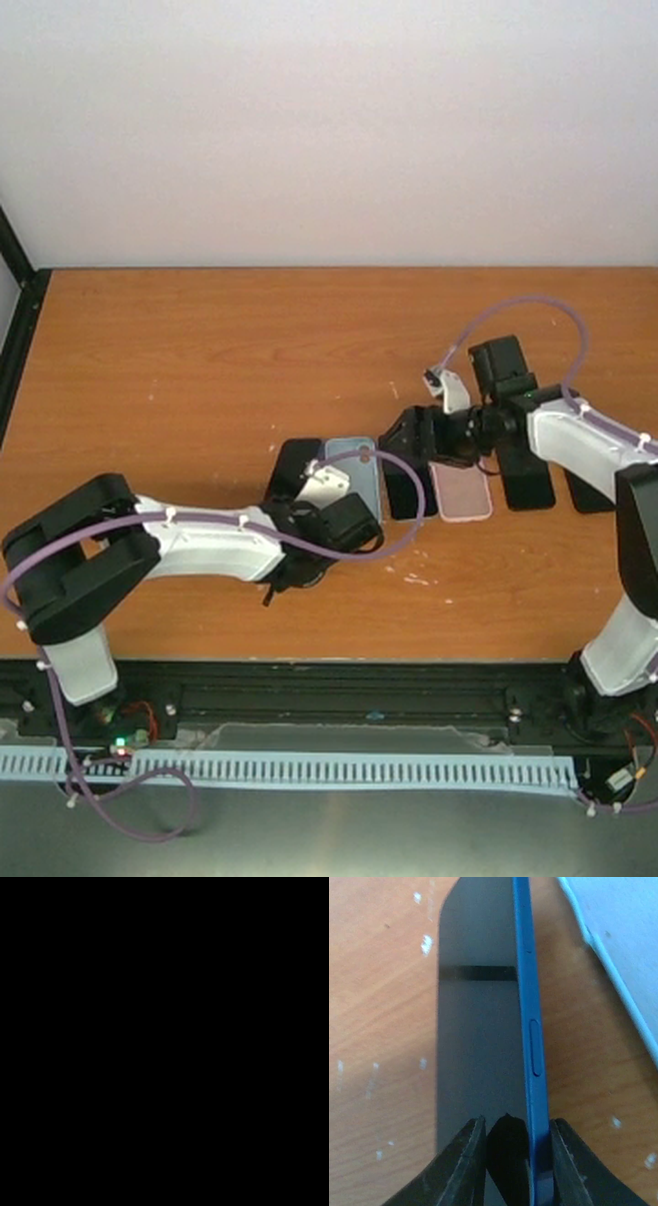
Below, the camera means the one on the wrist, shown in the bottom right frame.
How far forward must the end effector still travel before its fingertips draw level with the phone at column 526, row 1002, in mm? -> Something like 13 mm.
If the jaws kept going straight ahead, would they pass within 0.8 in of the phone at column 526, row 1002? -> no
